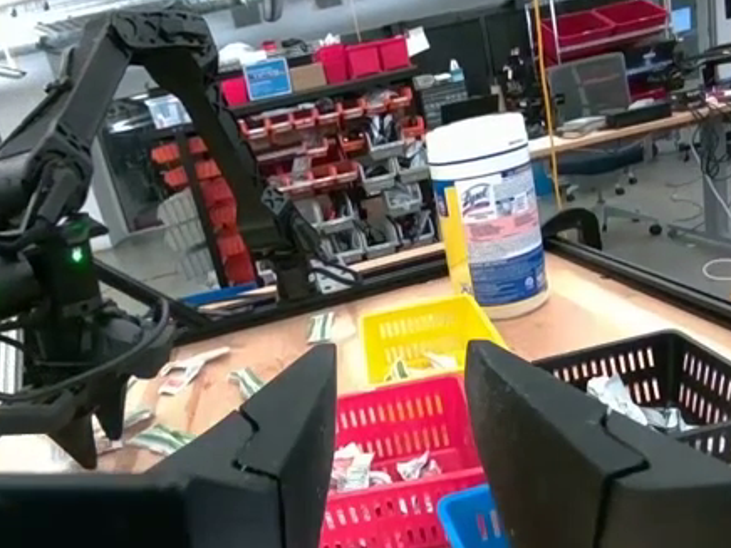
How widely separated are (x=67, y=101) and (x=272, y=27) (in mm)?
4137

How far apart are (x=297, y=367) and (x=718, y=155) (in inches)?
119.04

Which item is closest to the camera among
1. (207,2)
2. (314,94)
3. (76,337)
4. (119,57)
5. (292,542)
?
(292,542)

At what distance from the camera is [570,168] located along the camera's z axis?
9.262 ft

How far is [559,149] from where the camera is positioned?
2258 millimetres

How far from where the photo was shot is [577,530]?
0.065 m

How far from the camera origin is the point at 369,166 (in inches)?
90.13

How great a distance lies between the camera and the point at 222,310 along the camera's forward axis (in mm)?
786

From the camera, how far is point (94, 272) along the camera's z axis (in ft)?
1.489

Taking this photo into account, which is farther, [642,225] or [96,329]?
[642,225]

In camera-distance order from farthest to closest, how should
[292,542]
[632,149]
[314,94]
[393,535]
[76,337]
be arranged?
1. [632,149]
2. [314,94]
3. [76,337]
4. [393,535]
5. [292,542]

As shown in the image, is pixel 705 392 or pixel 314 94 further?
pixel 314 94

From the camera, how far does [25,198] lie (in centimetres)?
41.0

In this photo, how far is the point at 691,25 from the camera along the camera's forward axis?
14.148 ft

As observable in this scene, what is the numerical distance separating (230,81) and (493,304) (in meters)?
1.853

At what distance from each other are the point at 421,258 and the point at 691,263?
2288 mm

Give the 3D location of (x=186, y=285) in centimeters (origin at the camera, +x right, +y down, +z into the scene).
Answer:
(-94.7, 6.2, 285.7)

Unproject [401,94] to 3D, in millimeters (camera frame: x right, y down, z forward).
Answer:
(149, -745, 2262)

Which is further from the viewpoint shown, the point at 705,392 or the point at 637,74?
the point at 637,74

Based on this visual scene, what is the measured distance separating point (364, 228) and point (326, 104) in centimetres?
54.6

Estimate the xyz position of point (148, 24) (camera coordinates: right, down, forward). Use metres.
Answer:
(-0.219, -0.252, 0.537)

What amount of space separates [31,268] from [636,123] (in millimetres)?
2504

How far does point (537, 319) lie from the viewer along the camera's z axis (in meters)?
0.580
